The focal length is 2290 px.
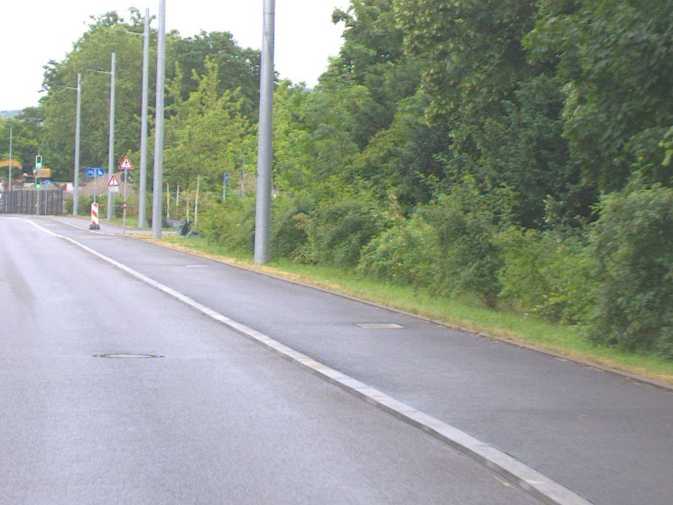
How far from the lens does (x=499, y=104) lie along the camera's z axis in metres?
49.8

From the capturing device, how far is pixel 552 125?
146 feet

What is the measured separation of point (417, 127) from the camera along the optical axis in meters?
59.3

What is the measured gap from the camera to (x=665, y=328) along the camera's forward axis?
22.8m

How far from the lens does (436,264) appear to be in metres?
40.0

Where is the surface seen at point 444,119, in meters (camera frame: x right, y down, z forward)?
(2.62, -3.18, 55.42)

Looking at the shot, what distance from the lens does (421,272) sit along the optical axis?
1657 inches

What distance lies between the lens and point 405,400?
18.1 metres

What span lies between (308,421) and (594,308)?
12.3 metres

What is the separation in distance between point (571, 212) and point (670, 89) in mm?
13141

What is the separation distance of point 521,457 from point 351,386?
566 cm

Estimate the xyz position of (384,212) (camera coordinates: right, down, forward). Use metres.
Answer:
(0.99, -0.82, 47.60)

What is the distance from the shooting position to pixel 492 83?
4941 cm

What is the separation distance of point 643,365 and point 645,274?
190 centimetres

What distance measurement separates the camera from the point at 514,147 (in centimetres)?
4608

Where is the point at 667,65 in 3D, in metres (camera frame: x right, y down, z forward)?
(4.10, -2.30, 28.46)

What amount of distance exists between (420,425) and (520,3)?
35.1 m
